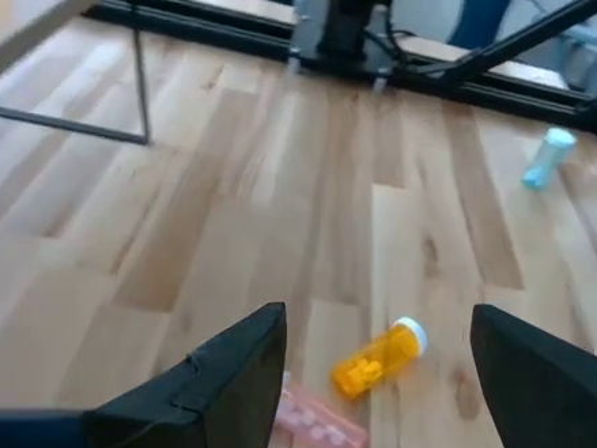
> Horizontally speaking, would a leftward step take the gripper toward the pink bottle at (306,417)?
yes
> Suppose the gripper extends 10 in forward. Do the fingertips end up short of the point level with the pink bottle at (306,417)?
no
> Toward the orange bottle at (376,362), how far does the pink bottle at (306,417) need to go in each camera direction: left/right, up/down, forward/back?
right by 1.6 in, up by 1.0 in and forward by 1.1 in
